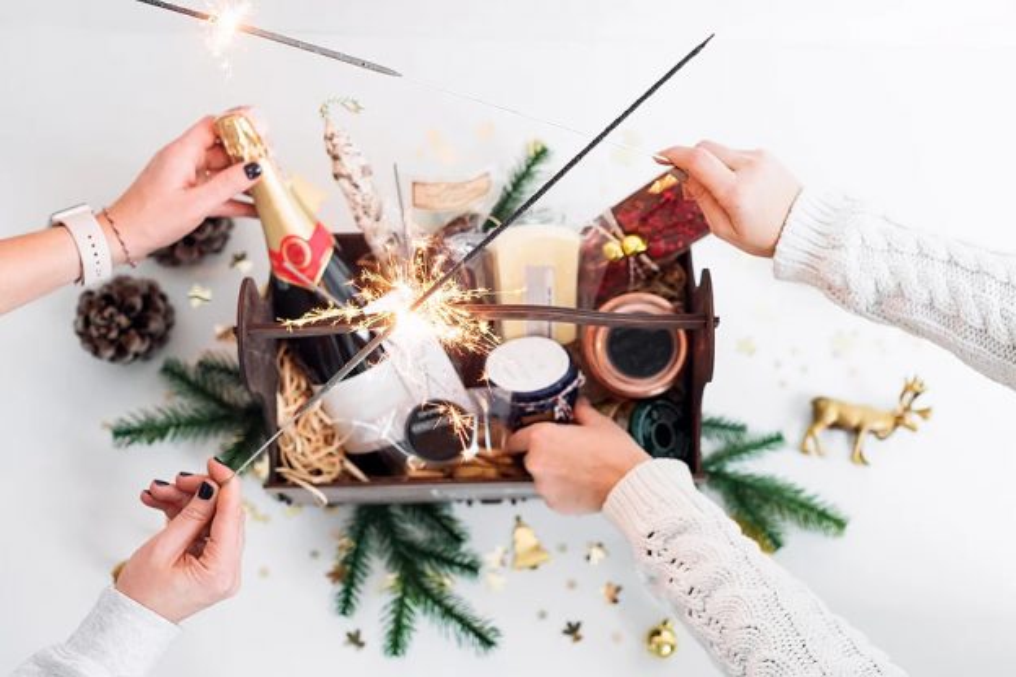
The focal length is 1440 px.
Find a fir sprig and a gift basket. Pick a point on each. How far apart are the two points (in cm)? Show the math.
Fir sprig: at (414, 572), depth: about 121.3 cm
Gift basket: at (469, 339), depth: about 109.5 cm
Offset across the image: about 20.3 cm
Depth offset = 121.3 - 109.5 = 11.8 cm
Straight-line distance = sqrt(offset across the image^2 + depth offset^2) = sqrt(20.3^2 + 11.8^2) = 23.5 cm
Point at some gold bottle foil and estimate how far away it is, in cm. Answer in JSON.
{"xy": [277, 207], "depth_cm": 110.5}
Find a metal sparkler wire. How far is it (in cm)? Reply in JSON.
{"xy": [472, 254], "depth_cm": 93.0}
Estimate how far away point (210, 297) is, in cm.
127.7
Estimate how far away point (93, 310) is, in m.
1.223
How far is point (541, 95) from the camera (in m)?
1.329
